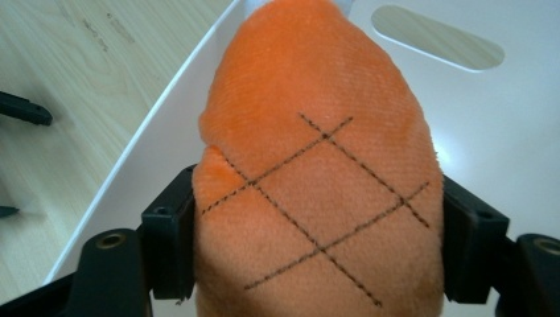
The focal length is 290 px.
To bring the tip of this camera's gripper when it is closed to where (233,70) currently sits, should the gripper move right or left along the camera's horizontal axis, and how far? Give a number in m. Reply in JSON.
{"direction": "left", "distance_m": 0.021}

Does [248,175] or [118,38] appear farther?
[118,38]

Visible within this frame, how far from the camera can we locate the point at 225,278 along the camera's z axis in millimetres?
69

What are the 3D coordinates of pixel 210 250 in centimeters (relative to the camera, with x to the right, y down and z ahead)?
(-1.7, 2.3, 7.0)

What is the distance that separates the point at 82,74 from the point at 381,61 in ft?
1.02

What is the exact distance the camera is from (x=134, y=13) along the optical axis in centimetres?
31.2

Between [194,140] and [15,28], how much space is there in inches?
12.82

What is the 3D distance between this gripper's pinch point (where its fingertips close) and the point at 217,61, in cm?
6.3

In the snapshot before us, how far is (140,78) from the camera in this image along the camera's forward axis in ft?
0.93

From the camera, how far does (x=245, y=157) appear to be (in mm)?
71

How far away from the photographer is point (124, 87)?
0.918 ft

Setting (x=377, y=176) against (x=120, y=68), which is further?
(x=120, y=68)

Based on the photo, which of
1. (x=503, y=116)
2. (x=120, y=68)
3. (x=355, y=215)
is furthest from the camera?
(x=120, y=68)

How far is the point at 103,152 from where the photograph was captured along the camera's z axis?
0.26 metres

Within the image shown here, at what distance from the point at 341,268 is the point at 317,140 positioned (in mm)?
30

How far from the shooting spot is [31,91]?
0.28 metres

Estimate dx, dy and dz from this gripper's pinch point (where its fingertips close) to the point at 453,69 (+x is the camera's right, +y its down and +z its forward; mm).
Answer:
(113, -69, 87)

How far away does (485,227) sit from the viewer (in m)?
0.07

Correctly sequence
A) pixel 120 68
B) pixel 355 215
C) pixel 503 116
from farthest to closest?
pixel 120 68
pixel 503 116
pixel 355 215

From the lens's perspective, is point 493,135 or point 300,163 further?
point 493,135

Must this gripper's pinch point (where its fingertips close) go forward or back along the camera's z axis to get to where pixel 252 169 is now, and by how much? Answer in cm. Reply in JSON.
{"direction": "back", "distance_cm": 4.3}

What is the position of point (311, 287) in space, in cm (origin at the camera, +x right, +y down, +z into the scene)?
(0.7, 2.9, 6.4)

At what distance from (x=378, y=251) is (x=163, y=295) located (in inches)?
2.13

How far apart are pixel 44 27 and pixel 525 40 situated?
1.380ft

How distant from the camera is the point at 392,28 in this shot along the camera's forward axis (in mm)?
316

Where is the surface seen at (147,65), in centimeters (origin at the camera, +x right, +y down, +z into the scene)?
(-13.4, -9.4, 28.9)

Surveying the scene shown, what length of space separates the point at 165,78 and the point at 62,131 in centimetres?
10.5
